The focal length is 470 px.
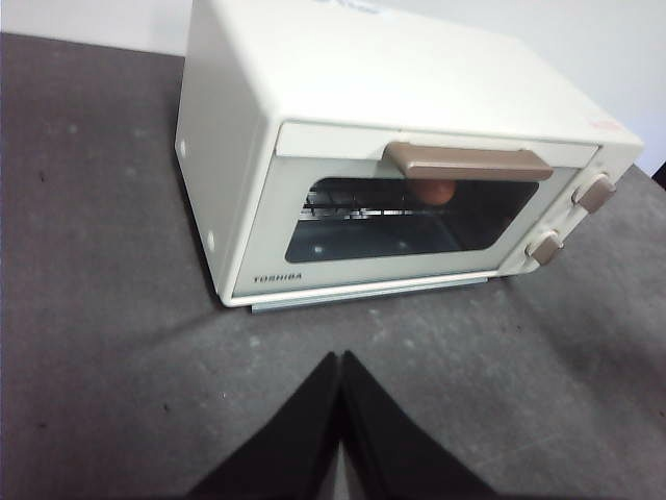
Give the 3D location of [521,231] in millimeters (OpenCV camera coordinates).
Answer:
(181, -19, 474)

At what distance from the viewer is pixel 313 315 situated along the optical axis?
1.424 feet

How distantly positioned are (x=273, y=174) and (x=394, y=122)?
82 millimetres

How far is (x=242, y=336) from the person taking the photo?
393mm

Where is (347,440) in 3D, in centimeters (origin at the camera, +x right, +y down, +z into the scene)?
(0.2, 4.7, 11.7)

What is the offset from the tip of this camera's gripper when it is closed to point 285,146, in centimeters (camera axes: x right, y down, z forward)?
(-3.3, -9.0, 15.0)

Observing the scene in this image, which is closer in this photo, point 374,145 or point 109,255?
point 374,145

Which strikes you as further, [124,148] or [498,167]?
[124,148]

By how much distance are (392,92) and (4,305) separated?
1.041ft

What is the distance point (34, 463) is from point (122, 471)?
0.164ft

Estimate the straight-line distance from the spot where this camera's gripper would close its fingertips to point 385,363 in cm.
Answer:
31.0

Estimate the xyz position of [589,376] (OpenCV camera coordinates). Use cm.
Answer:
(26.1, 13.2, 49.9)

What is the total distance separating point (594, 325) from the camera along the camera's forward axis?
565mm

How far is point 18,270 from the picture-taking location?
0.368 metres

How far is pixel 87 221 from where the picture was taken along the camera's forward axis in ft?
1.394

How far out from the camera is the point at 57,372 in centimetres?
32.4

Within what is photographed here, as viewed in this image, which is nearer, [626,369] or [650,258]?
[626,369]

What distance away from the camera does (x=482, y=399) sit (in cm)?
43.0

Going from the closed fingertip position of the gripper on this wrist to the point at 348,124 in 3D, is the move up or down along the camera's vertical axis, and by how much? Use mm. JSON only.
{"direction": "up", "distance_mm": 104}

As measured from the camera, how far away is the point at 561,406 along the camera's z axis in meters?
0.456

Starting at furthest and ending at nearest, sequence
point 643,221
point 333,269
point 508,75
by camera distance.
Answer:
point 643,221, point 508,75, point 333,269

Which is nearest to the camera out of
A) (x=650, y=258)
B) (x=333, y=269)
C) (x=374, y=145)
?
(x=374, y=145)

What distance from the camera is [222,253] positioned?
35.3 centimetres

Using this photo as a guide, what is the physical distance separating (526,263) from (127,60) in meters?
0.567

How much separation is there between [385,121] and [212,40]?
15.0 cm

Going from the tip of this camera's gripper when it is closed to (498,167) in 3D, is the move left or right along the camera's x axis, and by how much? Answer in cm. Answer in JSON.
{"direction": "right", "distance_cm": 10.8}

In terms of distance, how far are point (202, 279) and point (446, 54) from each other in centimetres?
29.3
